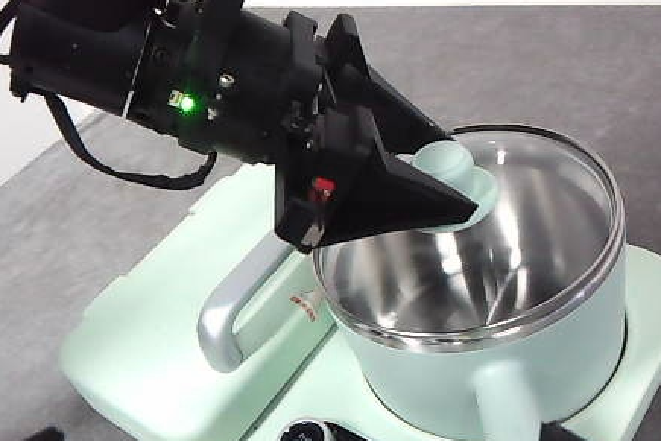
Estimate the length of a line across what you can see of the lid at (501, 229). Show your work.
Physical span ≈ 14.6 cm
Edges: (375, 340), (588, 154)
Apparent span = √((588 − 375)² + (340 − 154)²) = 283 px
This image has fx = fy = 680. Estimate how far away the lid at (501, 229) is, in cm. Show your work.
Depth = focal length × physical span ÷ apparent span = 680 × 14.6 ÷ 283 = 35.1 cm
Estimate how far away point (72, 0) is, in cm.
25.0
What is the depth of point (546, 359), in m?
0.32
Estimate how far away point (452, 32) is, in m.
0.79
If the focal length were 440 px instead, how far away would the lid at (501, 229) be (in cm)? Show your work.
Depth = focal length × physical span ÷ apparent span = 440 × 14.6 ÷ 283 = 22.7 cm
